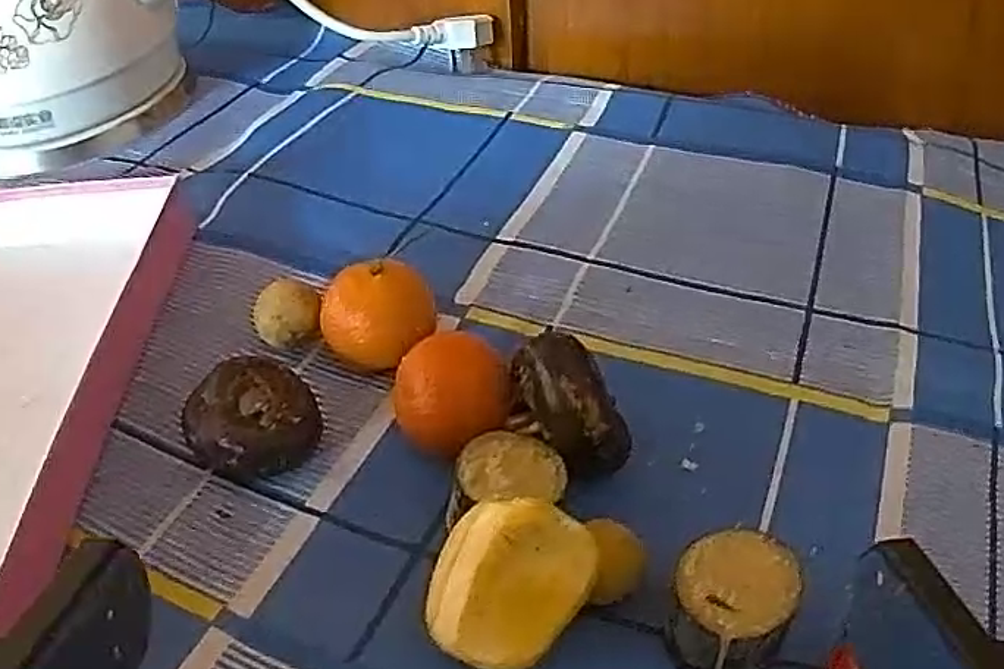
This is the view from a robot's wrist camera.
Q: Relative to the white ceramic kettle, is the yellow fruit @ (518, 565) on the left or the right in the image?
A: right
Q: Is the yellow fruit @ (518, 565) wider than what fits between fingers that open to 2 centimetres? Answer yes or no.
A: yes
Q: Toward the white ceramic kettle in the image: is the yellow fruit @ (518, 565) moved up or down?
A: up
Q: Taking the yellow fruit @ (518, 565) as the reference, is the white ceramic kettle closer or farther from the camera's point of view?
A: farther
